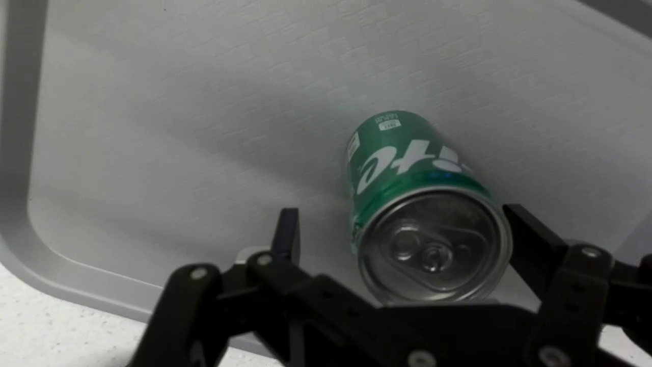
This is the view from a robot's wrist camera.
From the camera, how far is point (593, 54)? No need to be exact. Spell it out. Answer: Eight inches
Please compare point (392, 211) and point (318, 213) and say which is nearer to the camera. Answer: Point (392, 211)
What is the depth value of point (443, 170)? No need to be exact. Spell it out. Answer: Five inches
